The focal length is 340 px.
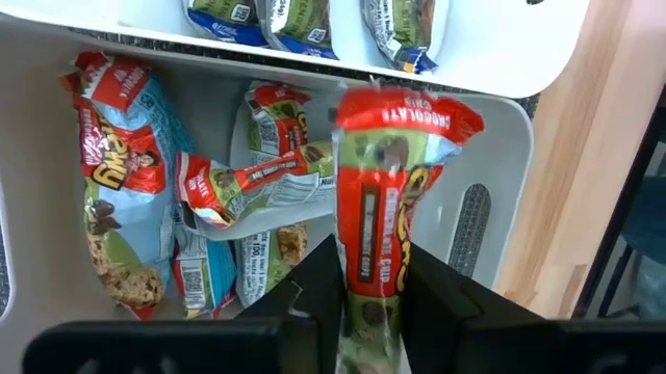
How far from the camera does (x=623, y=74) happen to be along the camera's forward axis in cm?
24.8

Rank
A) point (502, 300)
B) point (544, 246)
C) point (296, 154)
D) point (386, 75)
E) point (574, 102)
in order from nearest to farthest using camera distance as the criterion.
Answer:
point (502, 300) < point (386, 75) < point (296, 154) < point (574, 102) < point (544, 246)

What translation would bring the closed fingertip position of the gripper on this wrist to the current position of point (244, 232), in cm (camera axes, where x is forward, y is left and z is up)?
(3.0, 4.8, 0.2)

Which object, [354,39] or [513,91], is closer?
[513,91]

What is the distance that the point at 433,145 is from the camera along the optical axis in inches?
2.90

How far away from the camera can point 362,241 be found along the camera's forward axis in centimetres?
7.5

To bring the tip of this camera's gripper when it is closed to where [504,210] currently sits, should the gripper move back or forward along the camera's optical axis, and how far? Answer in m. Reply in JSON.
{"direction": "forward", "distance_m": 0.041}

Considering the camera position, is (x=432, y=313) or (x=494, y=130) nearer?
(x=432, y=313)

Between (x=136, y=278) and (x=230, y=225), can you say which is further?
(x=136, y=278)

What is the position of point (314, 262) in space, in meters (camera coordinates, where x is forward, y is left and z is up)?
(0.083, 0.005, -0.018)

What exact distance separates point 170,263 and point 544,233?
0.28 meters

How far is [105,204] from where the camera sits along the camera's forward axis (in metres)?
0.13

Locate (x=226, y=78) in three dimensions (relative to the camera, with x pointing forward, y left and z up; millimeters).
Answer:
(161, 53, 54)

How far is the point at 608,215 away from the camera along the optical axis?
0.960ft

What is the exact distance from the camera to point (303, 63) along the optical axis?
0.344 feet

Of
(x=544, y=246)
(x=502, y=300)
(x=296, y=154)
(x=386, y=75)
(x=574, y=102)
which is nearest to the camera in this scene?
(x=502, y=300)

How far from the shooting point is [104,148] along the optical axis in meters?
0.12

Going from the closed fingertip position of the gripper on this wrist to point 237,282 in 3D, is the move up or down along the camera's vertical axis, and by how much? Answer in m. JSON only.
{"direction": "down", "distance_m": 0.030}

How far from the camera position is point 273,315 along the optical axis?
5.8 cm

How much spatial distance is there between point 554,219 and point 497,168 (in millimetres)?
165

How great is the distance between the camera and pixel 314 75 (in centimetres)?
11.4

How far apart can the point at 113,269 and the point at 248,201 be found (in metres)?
0.07

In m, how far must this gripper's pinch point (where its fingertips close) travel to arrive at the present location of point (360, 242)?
0.04

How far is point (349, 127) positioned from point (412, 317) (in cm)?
4.5

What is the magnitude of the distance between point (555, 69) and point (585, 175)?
0.19 meters

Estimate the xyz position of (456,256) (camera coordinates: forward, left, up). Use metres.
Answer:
(0.176, -0.063, -0.035)

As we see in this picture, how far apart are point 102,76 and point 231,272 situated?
10.5 cm
